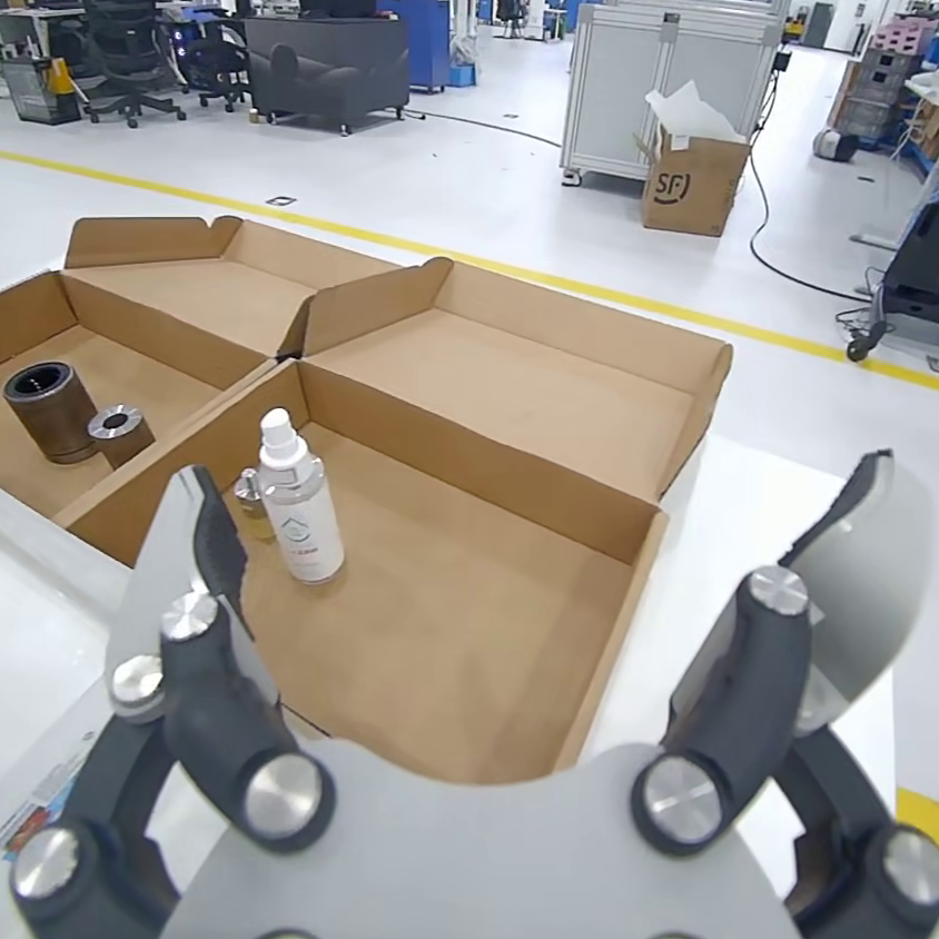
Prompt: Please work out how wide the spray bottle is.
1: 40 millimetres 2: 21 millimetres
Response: 1

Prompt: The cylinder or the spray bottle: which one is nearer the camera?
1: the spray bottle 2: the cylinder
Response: 1

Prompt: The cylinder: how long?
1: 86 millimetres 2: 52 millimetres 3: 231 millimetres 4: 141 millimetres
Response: 1

